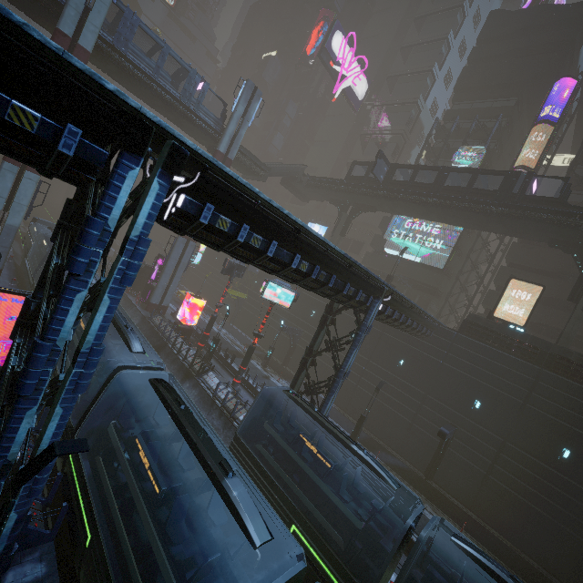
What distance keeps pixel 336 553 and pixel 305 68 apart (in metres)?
91.8

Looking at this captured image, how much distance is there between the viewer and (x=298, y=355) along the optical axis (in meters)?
35.3

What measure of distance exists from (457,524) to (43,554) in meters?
22.8

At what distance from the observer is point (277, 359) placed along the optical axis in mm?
36938

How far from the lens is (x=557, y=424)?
20.1 m

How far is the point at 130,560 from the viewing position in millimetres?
6977

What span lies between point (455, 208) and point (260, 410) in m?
26.8

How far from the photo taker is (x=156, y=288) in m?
32.0

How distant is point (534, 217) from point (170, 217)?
29.5 metres

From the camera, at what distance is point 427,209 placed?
31.8m

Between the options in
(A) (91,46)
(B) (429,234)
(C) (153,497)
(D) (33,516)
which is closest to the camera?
(C) (153,497)

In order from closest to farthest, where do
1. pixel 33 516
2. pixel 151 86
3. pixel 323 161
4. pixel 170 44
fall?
pixel 33 516, pixel 151 86, pixel 323 161, pixel 170 44

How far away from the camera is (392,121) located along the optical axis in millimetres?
54281

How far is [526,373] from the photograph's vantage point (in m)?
21.8

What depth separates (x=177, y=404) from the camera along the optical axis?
29.7 feet

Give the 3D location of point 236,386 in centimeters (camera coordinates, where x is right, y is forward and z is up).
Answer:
(-445, 2356, -769)

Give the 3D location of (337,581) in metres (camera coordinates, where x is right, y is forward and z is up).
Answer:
(1.59, 10.05, -10.01)

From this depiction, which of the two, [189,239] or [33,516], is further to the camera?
[189,239]

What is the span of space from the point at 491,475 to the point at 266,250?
981 inches

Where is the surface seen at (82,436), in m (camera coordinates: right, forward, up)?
(-7.24, 10.10, -5.03)

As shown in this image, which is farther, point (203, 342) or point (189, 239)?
point (189, 239)

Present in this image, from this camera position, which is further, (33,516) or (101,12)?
(101,12)

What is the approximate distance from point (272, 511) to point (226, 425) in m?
7.74
